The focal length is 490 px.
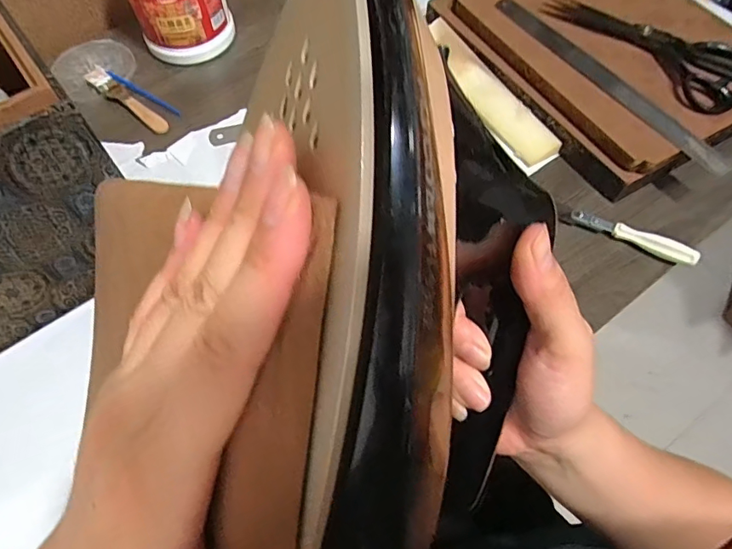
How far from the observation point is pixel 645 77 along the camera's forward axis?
555 mm

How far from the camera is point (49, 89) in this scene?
0.340 m

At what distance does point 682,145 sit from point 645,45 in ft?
0.485

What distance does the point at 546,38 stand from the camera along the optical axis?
23.79 inches

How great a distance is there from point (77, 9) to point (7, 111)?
464 millimetres

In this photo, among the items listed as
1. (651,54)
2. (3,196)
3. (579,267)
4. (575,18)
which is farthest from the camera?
(575,18)

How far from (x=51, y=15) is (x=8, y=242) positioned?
0.465m

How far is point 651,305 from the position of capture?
4.079 ft

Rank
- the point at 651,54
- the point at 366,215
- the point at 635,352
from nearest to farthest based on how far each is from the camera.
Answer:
the point at 366,215 < the point at 651,54 < the point at 635,352

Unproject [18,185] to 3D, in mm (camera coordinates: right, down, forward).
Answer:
(-251, -64, 356)

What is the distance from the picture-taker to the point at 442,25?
0.633 metres

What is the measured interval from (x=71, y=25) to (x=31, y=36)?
57mm

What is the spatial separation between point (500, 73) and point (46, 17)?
2.005 ft

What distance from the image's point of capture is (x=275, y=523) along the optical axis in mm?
133

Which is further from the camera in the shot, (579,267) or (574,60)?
(574,60)

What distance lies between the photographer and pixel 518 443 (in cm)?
24.6

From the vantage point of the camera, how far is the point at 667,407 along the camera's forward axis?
1182 mm

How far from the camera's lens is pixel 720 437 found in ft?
3.914

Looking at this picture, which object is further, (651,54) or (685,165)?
(651,54)

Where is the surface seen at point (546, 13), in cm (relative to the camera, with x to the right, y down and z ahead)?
(22.7, -32.5, 62.9)

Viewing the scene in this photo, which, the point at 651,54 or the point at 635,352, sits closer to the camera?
the point at 651,54

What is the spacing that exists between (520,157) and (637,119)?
118 millimetres

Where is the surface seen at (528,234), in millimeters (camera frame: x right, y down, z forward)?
(62, -15, 187)
